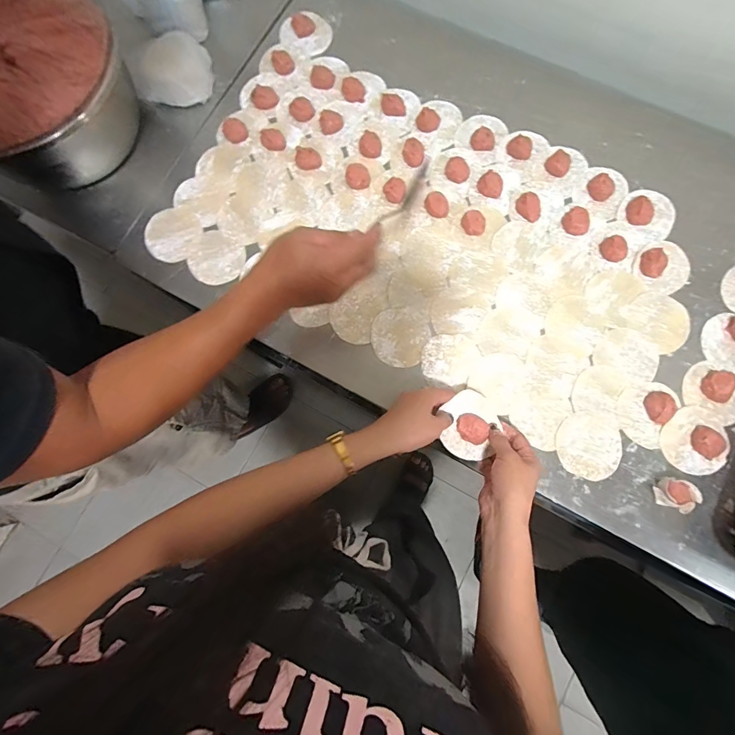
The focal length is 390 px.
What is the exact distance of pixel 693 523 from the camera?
0.48 metres

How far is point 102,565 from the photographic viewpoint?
0.27 meters

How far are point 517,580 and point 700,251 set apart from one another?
1.687 feet

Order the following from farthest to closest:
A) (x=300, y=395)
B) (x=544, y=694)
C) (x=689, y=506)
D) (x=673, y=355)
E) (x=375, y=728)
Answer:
(x=300, y=395), (x=673, y=355), (x=689, y=506), (x=544, y=694), (x=375, y=728)

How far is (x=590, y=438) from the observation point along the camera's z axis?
495mm

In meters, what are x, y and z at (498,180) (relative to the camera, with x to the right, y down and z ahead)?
(0.188, -0.269, 0.553)

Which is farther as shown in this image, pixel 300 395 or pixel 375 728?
pixel 300 395

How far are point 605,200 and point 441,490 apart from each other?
35.65 inches

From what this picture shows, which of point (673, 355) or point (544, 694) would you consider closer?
point (544, 694)

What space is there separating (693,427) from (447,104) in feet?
1.87

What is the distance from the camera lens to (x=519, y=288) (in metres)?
0.54

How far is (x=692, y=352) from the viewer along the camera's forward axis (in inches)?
20.13

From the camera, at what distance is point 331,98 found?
59.3 centimetres

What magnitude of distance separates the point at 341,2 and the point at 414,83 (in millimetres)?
183

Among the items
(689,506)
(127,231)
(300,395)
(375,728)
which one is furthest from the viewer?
(300,395)

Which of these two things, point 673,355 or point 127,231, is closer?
point 673,355

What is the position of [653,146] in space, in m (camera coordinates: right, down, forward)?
(0.419, -0.324, 0.564)

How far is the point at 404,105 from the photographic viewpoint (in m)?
0.59

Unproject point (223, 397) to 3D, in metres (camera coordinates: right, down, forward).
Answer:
(-0.321, 0.067, 0.856)

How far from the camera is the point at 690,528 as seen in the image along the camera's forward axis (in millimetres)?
474

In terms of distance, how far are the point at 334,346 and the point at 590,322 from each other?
0.35 m

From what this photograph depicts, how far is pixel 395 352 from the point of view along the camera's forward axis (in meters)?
0.53

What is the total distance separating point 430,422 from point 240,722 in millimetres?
311
